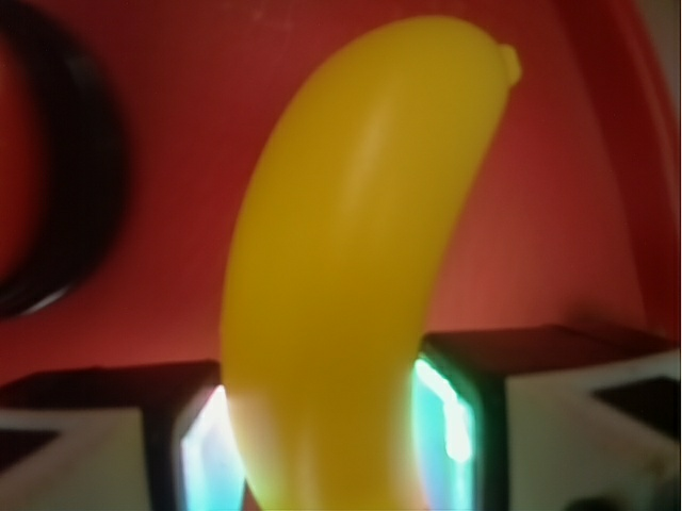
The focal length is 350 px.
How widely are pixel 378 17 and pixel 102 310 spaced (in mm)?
118

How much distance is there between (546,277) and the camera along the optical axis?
0.373ft

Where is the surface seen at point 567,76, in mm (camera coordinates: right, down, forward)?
(75, -57, 101)

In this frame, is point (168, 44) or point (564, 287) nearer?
point (168, 44)

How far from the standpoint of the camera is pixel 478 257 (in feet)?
0.361

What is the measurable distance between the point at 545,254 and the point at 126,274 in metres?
0.132

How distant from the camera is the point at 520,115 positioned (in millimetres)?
103

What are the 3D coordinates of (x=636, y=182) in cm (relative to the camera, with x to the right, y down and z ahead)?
(10.0, -2.5, 10.4)

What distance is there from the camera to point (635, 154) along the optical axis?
0.331 ft

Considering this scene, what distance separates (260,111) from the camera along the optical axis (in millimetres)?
97

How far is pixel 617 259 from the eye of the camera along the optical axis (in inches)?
4.51

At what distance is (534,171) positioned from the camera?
10.7 centimetres

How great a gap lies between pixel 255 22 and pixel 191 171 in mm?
44

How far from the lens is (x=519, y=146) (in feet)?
0.344

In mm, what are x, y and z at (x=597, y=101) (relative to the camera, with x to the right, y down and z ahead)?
(85, -50, 101)

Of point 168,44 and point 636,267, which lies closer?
point 168,44

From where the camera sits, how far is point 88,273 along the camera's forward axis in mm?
100

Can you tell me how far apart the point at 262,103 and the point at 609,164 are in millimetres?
110

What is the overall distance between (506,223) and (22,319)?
0.508 feet

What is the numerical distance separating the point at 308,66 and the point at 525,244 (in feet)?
0.283
